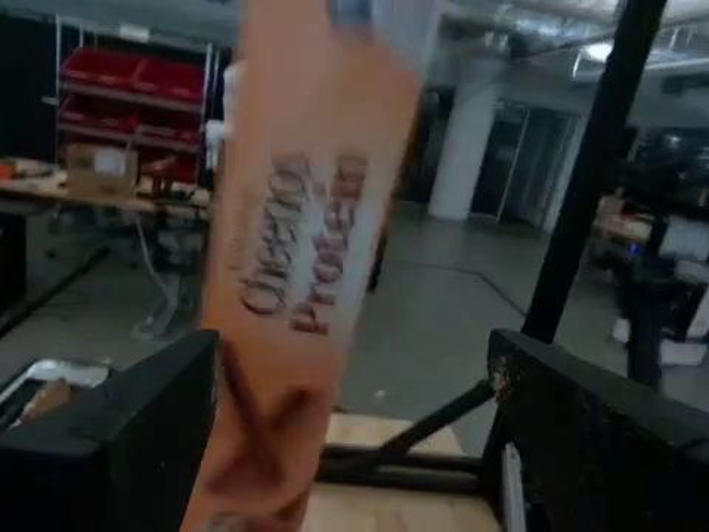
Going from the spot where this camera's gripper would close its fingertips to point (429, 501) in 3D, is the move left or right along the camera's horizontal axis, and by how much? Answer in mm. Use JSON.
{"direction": "right", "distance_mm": 113}

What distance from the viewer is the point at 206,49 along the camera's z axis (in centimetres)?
418.2

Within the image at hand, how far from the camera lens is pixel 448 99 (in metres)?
5.65

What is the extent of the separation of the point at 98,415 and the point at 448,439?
3.030 feet

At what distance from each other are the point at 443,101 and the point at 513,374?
597.4 centimetres

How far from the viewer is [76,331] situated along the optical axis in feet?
8.64

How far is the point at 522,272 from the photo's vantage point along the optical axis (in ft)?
17.94

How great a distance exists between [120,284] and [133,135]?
132.0 centimetres

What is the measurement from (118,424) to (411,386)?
9.290ft

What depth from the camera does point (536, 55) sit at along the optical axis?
5551 millimetres

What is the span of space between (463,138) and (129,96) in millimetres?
3685

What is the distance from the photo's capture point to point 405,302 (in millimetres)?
4067

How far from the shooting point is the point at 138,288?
10.880 ft

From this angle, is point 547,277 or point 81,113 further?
point 81,113

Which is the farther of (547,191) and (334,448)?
(547,191)

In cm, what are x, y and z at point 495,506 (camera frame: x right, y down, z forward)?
(22.2, 38.1, 76.6)

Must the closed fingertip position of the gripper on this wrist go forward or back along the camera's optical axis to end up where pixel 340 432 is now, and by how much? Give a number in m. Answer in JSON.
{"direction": "forward", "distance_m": 0.756}

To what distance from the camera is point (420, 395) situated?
8.927 ft

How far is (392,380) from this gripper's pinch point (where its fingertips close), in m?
2.78

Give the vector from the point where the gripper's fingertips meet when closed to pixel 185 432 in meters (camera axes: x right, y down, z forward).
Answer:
(-0.032, 0.009, -0.028)

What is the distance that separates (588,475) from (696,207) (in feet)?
14.23

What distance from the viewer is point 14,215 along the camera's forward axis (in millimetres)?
2749

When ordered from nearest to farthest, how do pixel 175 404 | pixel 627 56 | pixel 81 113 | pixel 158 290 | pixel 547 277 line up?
pixel 175 404, pixel 627 56, pixel 547 277, pixel 158 290, pixel 81 113

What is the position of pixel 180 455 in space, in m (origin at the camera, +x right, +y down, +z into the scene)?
(-0.030, 0.033, 0.080)

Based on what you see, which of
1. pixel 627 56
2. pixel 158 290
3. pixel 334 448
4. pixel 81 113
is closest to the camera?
pixel 627 56

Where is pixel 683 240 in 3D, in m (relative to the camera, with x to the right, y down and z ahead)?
(2.462, -0.193, 3.738)

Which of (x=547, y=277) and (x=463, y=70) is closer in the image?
(x=547, y=277)
